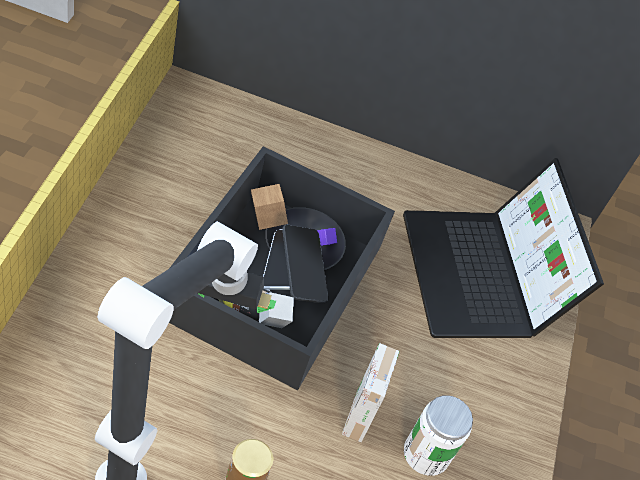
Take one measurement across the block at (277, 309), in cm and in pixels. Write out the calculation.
True size ≈ 5.8 cm
Edges: (274, 326), (280, 295)
Size in the image = √((280 - 274)² + (326 - 295)²) = 32 px
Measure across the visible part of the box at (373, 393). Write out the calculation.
True size ≈ 4.3 cm
Edges: (359, 387), (383, 398)
Size in the image = √((383 - 359)² + (398 - 387)²) = 26 px
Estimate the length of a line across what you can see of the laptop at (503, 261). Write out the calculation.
True size ≈ 34.5 cm
Edges: (420, 290), (585, 233)
Size in the image = √((585 - 420)² + (290 - 233)²) = 175 px
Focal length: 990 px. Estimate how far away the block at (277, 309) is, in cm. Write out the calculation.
Depth = focal length × true size / size in the image = 990 × 5.8 / 32 = 179.4 cm
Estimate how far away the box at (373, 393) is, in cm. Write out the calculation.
Depth = focal length × true size / size in the image = 990 × 4.3 / 26 = 163.7 cm
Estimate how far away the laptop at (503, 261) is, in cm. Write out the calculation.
Depth = focal length × true size / size in the image = 990 × 34.5 / 175 = 195.2 cm
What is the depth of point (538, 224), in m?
2.048
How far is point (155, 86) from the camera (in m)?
2.201
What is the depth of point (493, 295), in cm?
202.8
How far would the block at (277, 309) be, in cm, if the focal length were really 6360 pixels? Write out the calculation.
Depth = focal length × true size / size in the image = 6360 × 5.8 / 32 = 1152.8 cm
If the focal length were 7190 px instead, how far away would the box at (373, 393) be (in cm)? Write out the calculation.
Depth = focal length × true size / size in the image = 7190 × 4.3 / 26 = 1189.1 cm
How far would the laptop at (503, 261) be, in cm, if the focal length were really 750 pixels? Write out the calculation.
Depth = focal length × true size / size in the image = 750 × 34.5 / 175 = 147.9 cm
